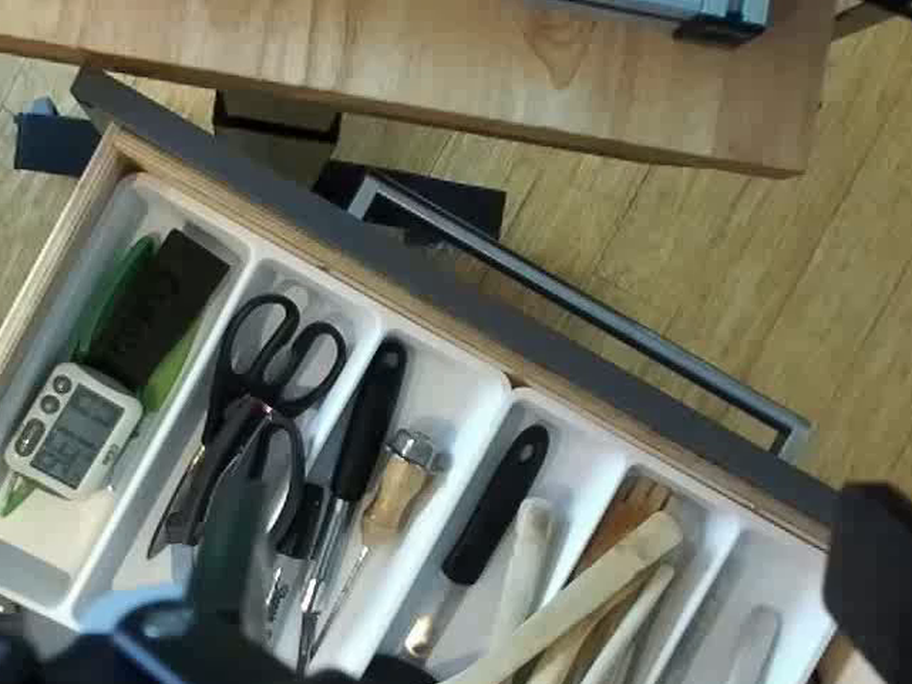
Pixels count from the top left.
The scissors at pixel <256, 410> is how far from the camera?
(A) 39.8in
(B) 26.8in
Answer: (B)
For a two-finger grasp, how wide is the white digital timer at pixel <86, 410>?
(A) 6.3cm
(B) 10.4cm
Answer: (A)
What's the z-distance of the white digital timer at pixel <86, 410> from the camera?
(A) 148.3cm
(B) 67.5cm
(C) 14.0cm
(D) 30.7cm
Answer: (B)
